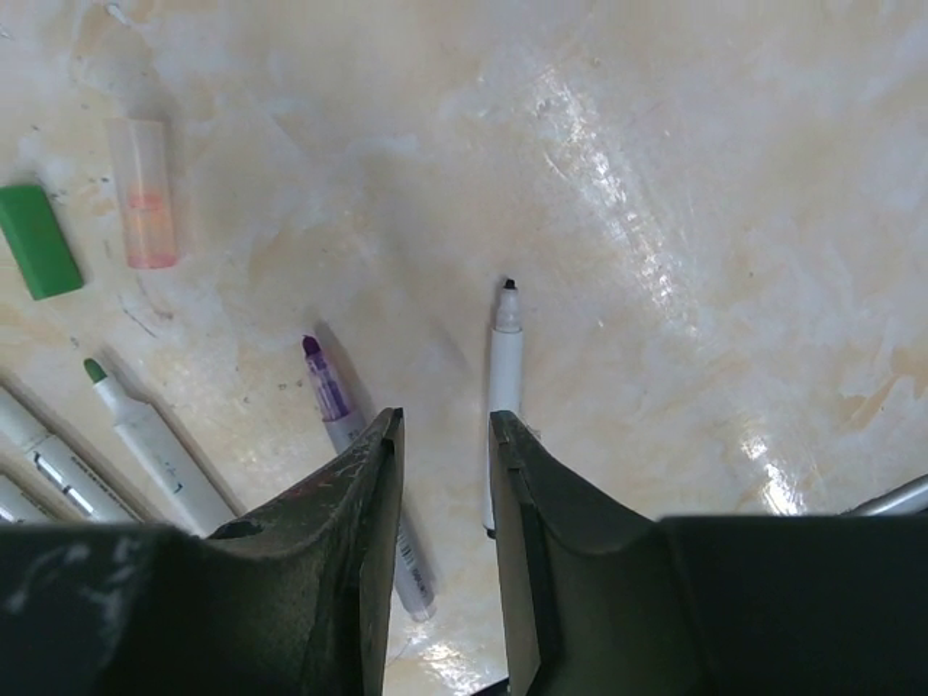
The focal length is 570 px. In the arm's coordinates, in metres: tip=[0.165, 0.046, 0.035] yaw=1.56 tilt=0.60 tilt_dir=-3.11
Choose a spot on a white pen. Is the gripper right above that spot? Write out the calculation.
White pen: pixel (84, 492)
Where the gripper would land: (453, 392)
Offset right in the picture ≈ -0.117 m
Offset up in the picture ≈ -0.033 m
Picture right, in the arm's axes = (cos(yaw), sin(yaw)) = (cos(1.56), sin(1.56)) = (0.011, 1.000)
Picture up, in the arm's axes = (-sin(yaw), cos(yaw)) = (-1.000, 0.011)
Move = offset right * picture right + offset up * picture up = -0.117 * (0.011, 1.000) + (-0.033) * (-1.000, 0.011) = (0.032, -0.117) m
Goal = tip + move = (0.165, 0.046) + (0.032, -0.117) = (0.197, -0.071) m
Length of the move = sqrt(0.032^2 + (-0.117)^2) = 0.121 m
Lined up (within 0.02 m)? 0.121 >= 0.02, so no
